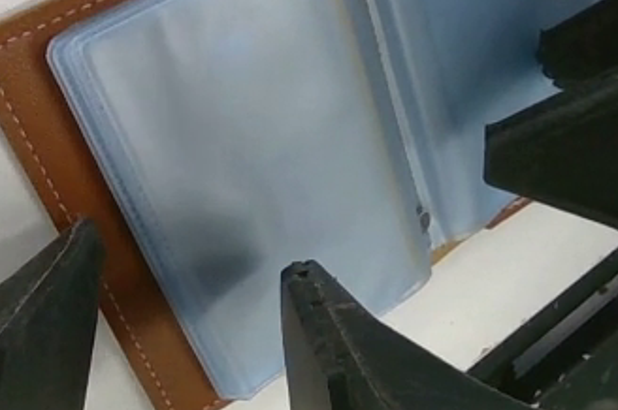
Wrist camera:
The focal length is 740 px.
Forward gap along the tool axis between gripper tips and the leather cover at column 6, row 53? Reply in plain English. Only counting the approach direction, the leather cover at column 6, row 53 is forward of the fingertip plane by 2.3 cm.
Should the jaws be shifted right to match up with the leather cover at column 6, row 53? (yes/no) no
